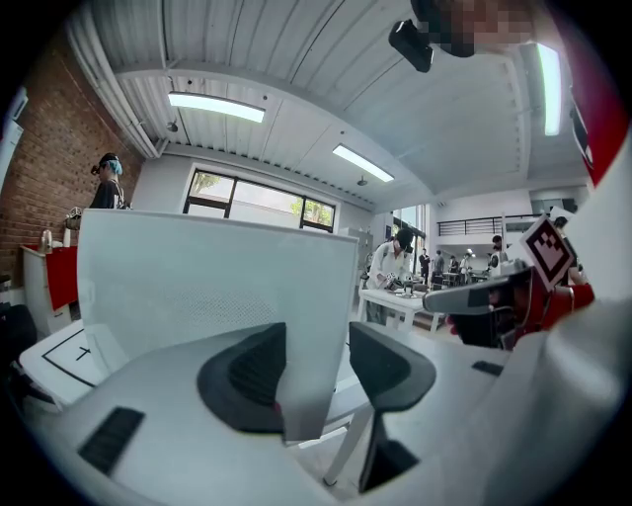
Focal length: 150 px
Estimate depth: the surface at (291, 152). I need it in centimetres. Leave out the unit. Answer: 231.8
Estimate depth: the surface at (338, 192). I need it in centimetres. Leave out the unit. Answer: 349.1
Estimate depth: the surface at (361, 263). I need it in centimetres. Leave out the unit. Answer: 339.6
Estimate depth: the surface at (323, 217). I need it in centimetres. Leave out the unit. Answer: 366.7
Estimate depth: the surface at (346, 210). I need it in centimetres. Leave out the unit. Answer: 372.4
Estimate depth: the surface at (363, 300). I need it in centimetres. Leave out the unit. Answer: 129.8
